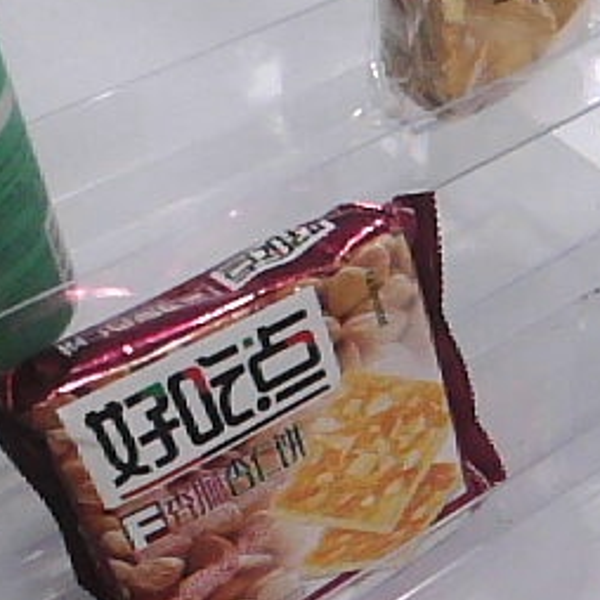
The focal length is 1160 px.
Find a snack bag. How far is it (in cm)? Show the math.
Pixel: (251, 440)
Opposite edges: (66, 543), (447, 329)
Apparent size = √((447 − 66)² + (543 − 329)²) = 437 px
Physical size ≈ 13.5 cm
Depth = focal length × physical size / apparent size = 1160 × 13.5 / 437 = 35.8 cm
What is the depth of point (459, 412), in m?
0.396
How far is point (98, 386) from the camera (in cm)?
31.0
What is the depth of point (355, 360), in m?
0.354
